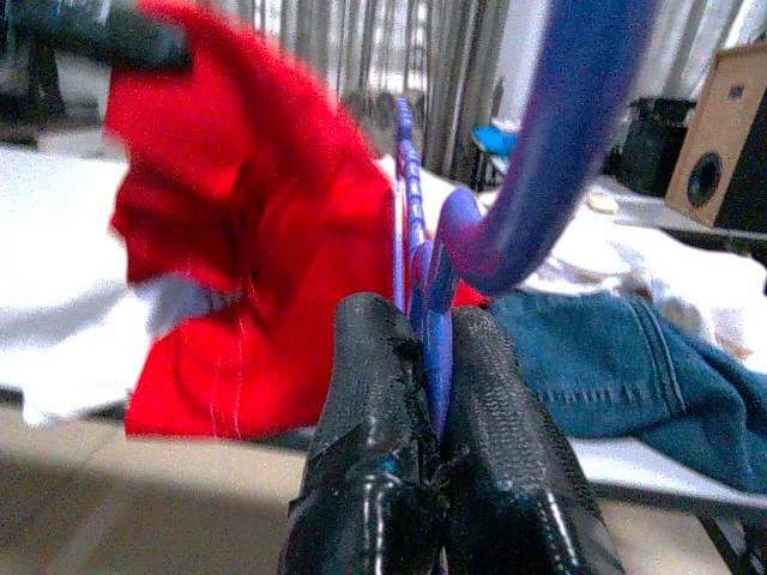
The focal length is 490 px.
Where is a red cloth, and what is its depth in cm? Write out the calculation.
Location: (254, 194)
Opposite edges: (241, 30), (265, 433)
Apparent span = √((265 − 241)² + (433 − 30)²) = 404 px
True span ≈ 22.5 cm
Distance from the camera = focal length × true span / apparent span = 490 × 22.5 / 404 = 27.3 cm
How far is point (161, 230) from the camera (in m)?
0.30
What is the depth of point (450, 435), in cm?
6.4
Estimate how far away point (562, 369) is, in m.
0.32
